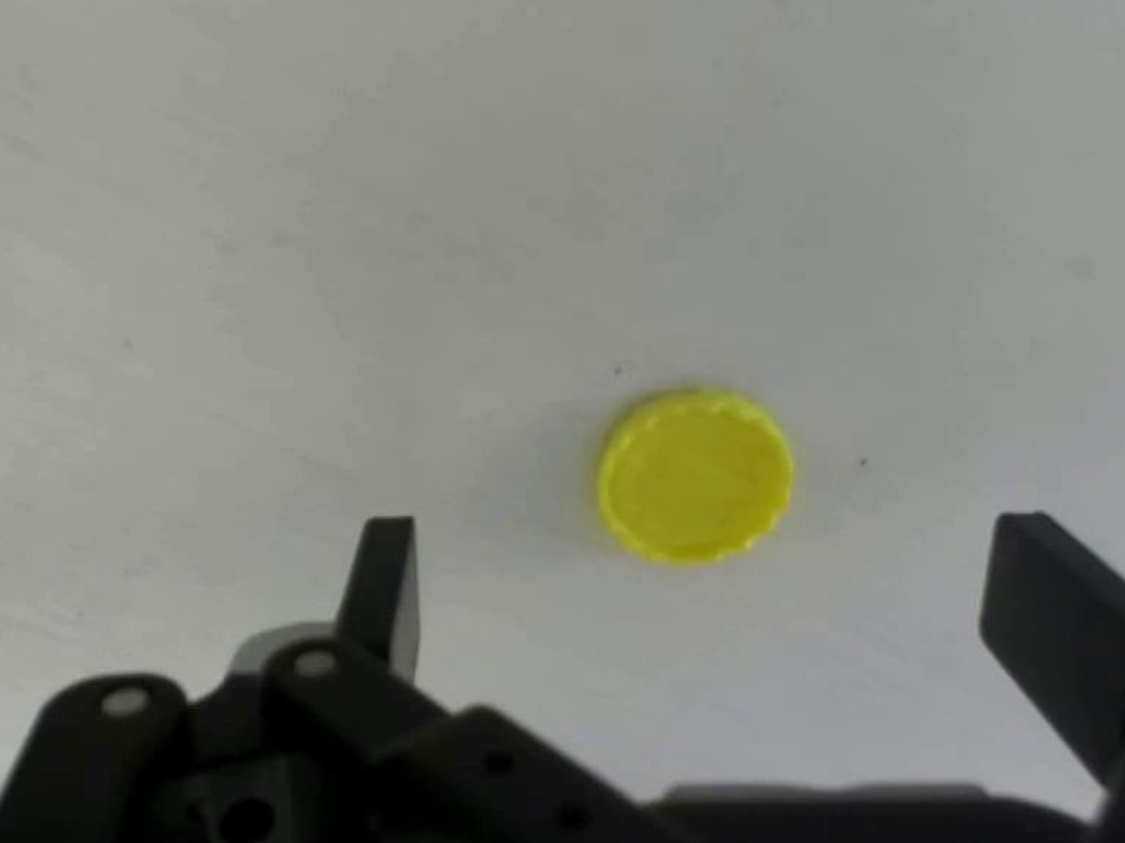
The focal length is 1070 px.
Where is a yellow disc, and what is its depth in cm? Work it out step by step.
Pixel: (699, 460)
Edges: (598, 477), (792, 477)
Span in the image = 792 - 598 = 194 px
Actual span ≈ 3.2 cm
Distance = focal length × actual span / span in the image = 1070 × 3.2 / 194 = 17.6 cm
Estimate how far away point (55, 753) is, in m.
0.10
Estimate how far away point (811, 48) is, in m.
0.14
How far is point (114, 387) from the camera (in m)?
0.16
